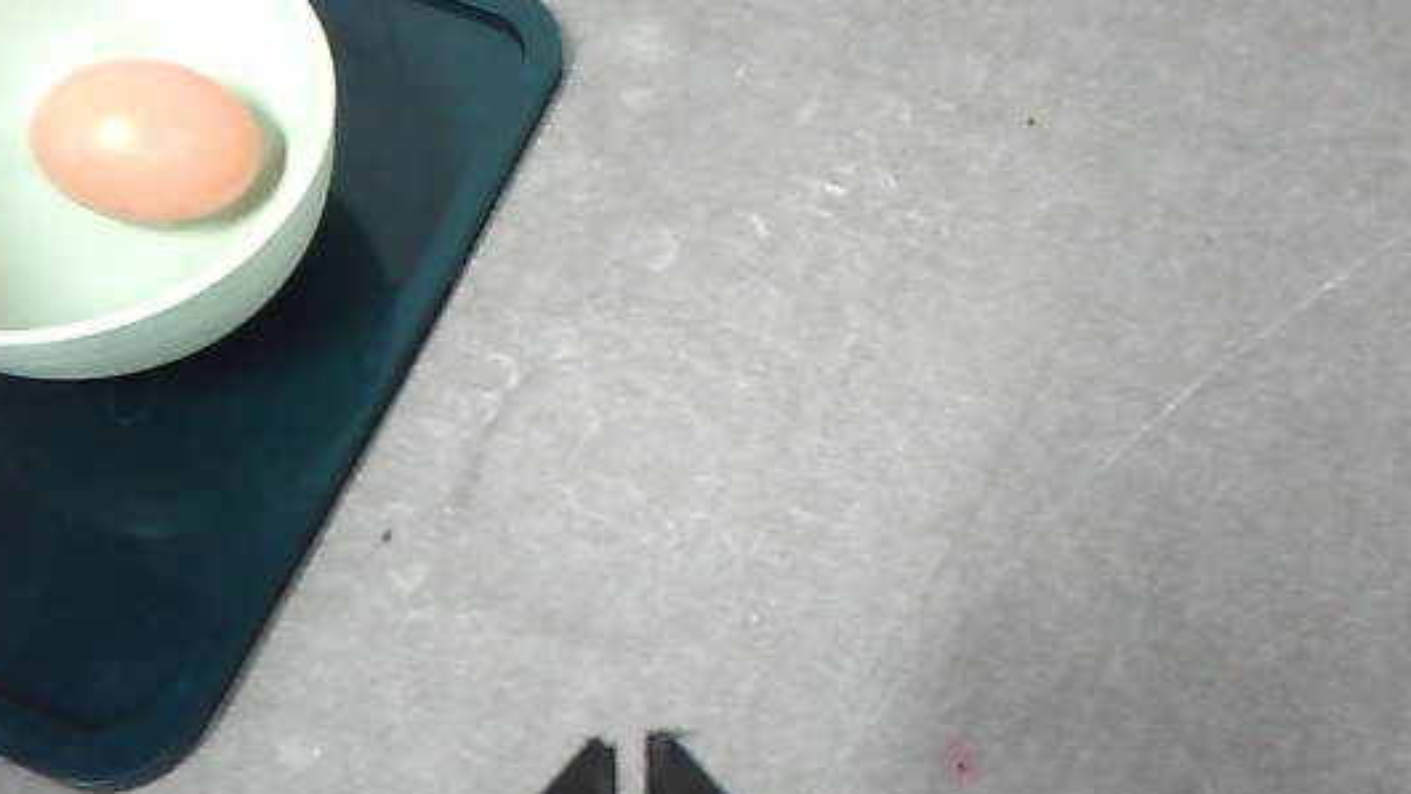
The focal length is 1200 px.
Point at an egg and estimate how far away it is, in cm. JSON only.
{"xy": [145, 142], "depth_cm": 31.7}
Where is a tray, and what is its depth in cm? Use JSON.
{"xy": [46, 568], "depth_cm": 31.1}
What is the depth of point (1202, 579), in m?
0.32
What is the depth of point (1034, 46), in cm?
39.6
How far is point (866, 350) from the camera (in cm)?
34.8
